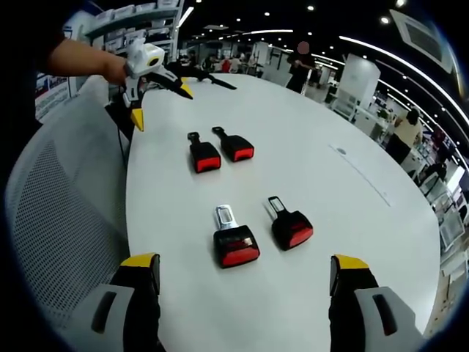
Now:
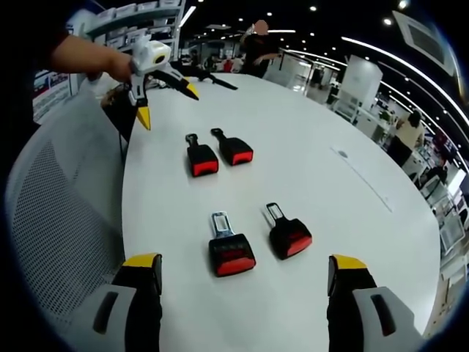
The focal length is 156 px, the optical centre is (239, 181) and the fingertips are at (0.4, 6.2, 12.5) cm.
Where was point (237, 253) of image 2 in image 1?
[241, 244]
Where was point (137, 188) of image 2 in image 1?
[141, 186]
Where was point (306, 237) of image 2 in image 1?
[307, 229]
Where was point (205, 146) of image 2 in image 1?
[207, 143]
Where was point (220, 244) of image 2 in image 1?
[225, 236]
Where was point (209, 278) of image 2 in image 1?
[214, 269]
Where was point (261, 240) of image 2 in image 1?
[263, 232]
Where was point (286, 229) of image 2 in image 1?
[287, 221]
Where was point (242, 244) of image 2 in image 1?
[246, 235]
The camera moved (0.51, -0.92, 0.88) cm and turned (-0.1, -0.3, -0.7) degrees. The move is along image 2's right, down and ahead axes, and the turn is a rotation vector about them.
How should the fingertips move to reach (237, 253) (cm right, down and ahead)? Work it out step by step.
Same point in image 1: (241, 244)
Lens distortion: too large to triangulate
Depth by eye: about 16.9 cm
Right of the camera: about -0.3 cm
Down from the camera: about 8.5 cm
From the fingertips = (right, down, depth) - fingertips = (-0.3, 8.5, 16.9) - (0.4, 6.2, 12.5) = (-0.7, 2.3, 4.4) cm
Would closing now pinch that exact spot? no
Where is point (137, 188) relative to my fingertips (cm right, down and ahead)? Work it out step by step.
Same point in image 1: (141, 186)
Lens distortion: too large to triangulate
Depth by eye: about 24.3 cm
Right of the camera: about -18.9 cm
Down from the camera: about 1.3 cm
From the fingertips = (right, down, depth) - fingertips = (-18.9, 1.3, 24.3) - (0.4, 6.2, 12.5) = (-19.3, -4.9, 11.8) cm
Would closing now pinch that exact spot? no
